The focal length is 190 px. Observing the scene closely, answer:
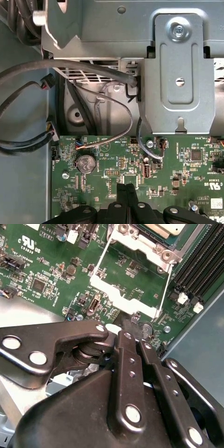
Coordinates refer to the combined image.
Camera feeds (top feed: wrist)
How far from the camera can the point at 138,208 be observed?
104 millimetres

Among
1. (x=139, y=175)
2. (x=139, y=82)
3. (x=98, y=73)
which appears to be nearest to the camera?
(x=98, y=73)

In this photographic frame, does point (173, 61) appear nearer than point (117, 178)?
Yes

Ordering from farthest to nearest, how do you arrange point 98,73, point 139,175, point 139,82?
point 139,175
point 139,82
point 98,73

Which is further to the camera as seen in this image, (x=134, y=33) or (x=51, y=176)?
(x=51, y=176)

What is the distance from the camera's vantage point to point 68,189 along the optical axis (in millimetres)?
207

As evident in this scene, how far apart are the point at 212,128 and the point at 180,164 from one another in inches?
2.40

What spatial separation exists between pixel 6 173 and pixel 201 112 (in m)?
0.143

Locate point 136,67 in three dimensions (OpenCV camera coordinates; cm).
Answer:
(1.9, -3.5, 14.4)

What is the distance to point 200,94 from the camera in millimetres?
125

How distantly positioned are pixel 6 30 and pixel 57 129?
0.342ft

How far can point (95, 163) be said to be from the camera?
0.201 meters

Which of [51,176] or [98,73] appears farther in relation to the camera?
[51,176]

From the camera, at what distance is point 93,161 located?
0.659ft

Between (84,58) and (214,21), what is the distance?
9.5cm

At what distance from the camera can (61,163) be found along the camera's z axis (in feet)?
0.684

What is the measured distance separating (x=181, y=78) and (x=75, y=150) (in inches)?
5.45

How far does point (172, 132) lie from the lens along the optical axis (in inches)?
4.91

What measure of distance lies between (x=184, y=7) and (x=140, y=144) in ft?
0.433

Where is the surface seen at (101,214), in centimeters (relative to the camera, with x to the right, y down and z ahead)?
(-0.6, 5.7, 10.2)

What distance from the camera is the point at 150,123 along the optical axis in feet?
0.411

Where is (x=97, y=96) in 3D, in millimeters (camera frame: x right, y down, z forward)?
(-17, -18, 220)

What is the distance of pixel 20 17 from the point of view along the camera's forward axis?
0.123 metres
